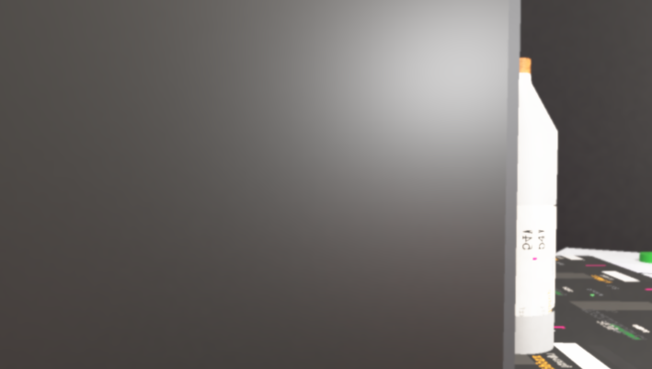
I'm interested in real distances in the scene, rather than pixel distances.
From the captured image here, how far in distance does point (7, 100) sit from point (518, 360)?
1.885 ft

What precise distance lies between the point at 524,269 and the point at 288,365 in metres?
0.453

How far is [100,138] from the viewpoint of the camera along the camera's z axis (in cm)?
27.4

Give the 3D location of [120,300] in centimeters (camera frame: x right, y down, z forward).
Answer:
(-8.4, 4.7, 27.9)

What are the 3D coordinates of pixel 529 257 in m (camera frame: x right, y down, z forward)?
(0.211, 0.075, 0.710)

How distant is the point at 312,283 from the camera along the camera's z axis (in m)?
0.321

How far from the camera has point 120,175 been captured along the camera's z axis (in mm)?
278

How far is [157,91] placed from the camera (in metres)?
0.284

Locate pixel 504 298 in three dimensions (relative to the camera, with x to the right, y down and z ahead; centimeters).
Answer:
(9.9, 6.3, 37.9)

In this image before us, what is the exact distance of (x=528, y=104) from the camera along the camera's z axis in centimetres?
72.0

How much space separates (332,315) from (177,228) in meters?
0.087

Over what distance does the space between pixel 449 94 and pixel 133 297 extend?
0.610 ft

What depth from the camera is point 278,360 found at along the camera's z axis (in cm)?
31.4

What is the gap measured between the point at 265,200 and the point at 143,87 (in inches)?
2.83

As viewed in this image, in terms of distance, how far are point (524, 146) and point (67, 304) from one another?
1.773ft

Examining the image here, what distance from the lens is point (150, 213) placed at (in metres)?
0.284

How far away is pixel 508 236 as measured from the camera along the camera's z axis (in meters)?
0.379

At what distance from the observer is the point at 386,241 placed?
340mm

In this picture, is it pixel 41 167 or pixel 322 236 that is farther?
pixel 322 236
